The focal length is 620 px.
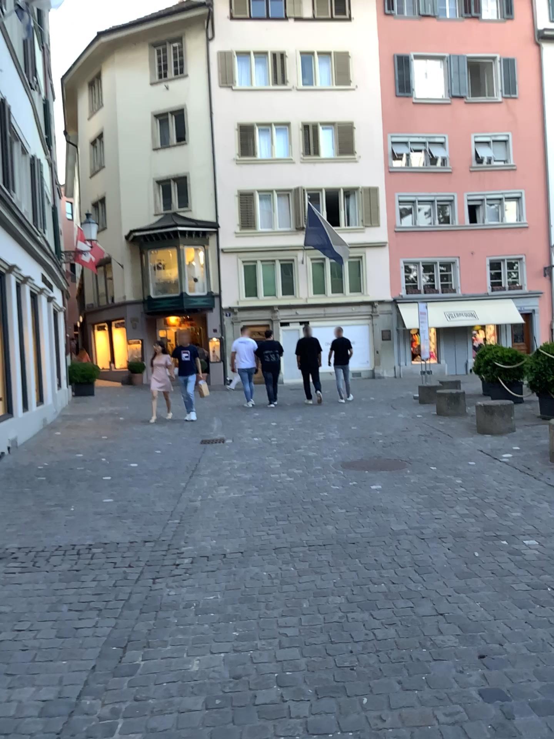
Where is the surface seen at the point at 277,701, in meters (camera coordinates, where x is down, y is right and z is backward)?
(1.24, 0.00, -2.24)

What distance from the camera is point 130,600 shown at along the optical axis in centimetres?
324

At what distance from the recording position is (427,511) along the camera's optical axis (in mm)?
4480

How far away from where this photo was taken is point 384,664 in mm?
2438

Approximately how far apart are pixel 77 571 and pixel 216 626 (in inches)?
48.6

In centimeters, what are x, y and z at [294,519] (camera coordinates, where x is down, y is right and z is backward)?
(116, 14, -450)

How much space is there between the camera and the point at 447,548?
146 inches

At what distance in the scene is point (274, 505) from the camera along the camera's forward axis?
16.1 ft

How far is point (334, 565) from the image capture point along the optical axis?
3.54m

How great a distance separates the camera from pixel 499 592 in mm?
3062

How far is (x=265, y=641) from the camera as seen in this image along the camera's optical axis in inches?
106

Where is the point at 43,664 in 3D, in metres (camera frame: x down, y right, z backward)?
(1.29, -0.99, -2.62)

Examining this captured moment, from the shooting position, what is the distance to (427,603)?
2.96 m

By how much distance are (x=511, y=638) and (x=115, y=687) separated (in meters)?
1.63
